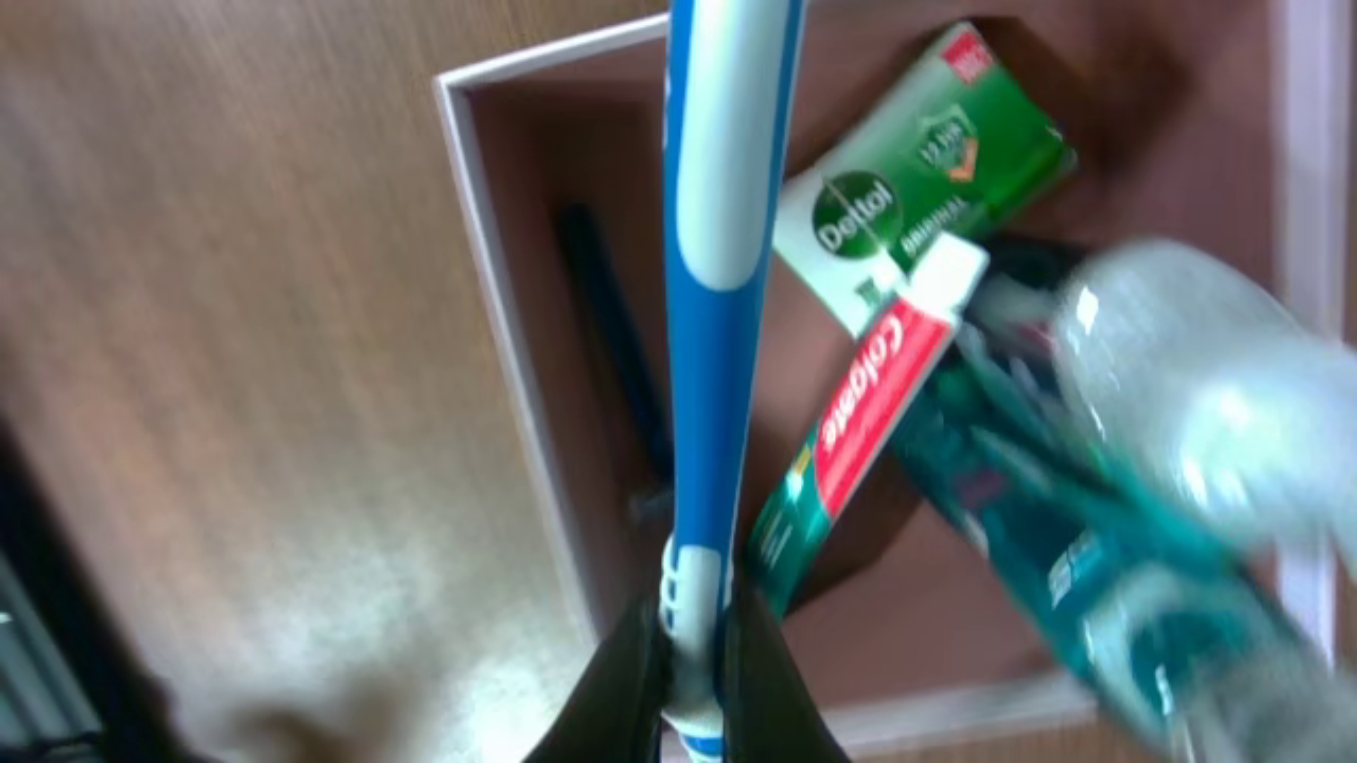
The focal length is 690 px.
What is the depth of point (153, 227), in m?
0.257
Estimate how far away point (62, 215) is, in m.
0.258
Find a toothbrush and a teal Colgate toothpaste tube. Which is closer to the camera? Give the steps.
Toothbrush: pixel (732, 39), depth: about 4.7 cm
Teal Colgate toothpaste tube: pixel (912, 331), depth: about 21.1 cm
Depths: 4.7 < 21.1
Closer to the camera: toothbrush
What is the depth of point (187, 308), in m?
0.265
